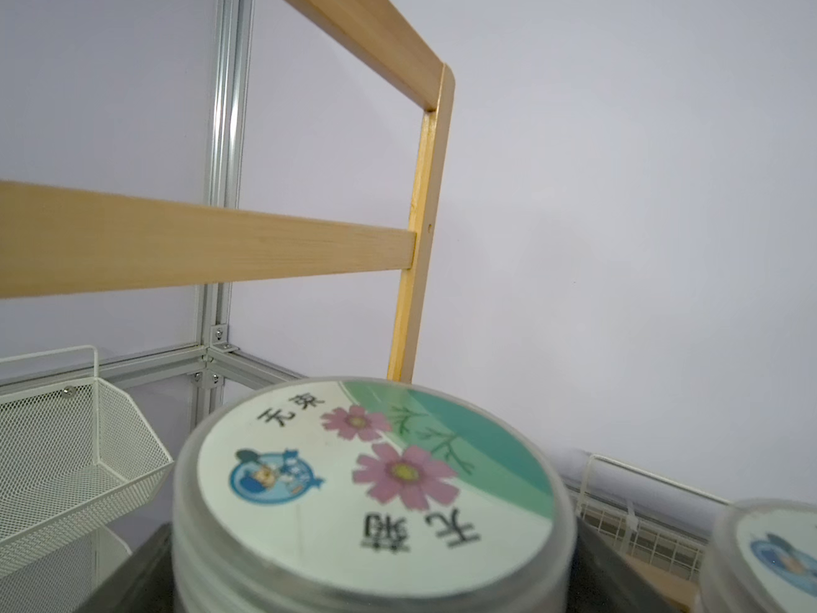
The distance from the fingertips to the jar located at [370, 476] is 23 mm.
